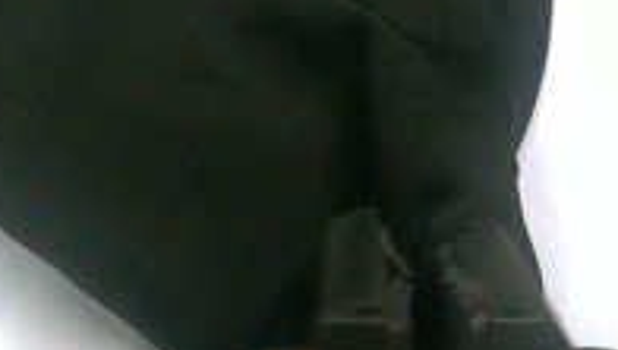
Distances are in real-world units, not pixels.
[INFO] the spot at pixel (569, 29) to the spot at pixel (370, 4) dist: 6.0 cm
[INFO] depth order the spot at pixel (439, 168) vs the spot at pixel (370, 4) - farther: the spot at pixel (370, 4)
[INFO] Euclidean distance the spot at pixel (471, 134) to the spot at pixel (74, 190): 6.9 cm
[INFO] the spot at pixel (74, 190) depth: 11.2 cm
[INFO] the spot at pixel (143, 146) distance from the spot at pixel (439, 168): 5.0 cm
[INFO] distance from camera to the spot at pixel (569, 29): 16.9 cm
